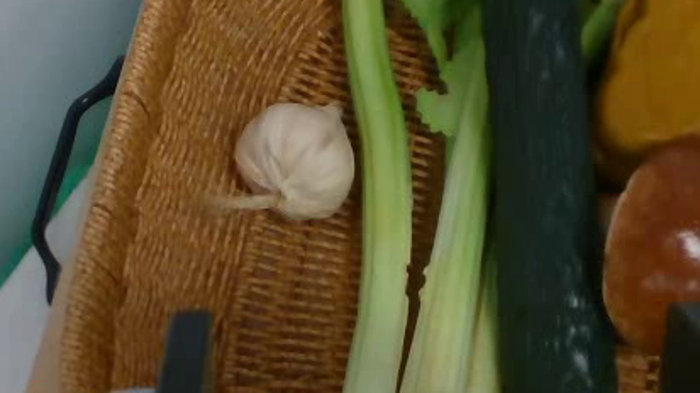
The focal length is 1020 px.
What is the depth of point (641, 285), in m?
0.344
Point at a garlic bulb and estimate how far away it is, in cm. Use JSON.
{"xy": [297, 156], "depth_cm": 40.1}
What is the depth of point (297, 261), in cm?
43.4
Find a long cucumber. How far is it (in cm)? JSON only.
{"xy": [548, 170], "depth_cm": 37.3}
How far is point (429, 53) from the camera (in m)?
0.459
